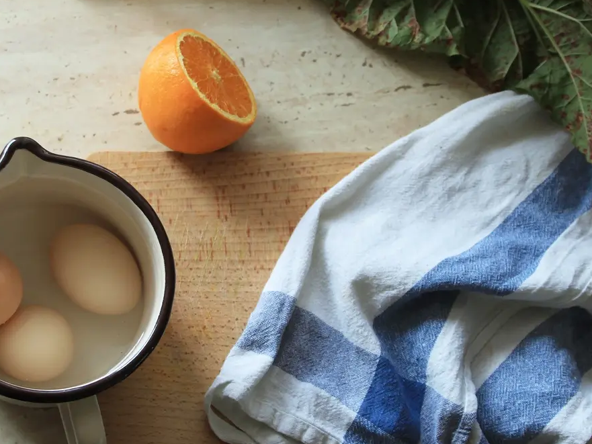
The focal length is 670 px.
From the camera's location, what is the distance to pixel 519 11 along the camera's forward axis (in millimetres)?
752

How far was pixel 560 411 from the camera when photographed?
0.67 m

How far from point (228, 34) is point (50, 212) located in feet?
0.97

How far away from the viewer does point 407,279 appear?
0.66m

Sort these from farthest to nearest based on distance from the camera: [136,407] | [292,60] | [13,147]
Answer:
[292,60]
[136,407]
[13,147]

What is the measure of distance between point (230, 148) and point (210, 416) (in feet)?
0.90

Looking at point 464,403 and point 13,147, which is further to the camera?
point 464,403

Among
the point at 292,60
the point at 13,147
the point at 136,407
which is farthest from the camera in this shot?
the point at 292,60

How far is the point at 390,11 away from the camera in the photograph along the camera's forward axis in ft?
2.47

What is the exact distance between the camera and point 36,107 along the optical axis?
684 mm

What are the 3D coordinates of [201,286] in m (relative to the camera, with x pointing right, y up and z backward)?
(-0.09, -0.06, -0.66)

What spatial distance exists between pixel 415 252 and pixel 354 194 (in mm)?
86

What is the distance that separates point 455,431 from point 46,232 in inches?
16.7

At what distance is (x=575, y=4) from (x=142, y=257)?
1.69ft

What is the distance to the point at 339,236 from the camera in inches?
26.8

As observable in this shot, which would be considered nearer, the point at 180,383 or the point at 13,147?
the point at 13,147

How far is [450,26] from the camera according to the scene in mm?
750

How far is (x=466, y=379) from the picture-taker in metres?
0.66

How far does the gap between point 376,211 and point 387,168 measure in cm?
5

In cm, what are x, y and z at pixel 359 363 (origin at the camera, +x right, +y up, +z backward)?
(6, -14, -65)

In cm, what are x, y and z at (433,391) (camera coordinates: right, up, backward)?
(13, -16, -65)

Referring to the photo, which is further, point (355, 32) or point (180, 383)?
point (355, 32)

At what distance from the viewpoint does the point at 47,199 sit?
57 centimetres
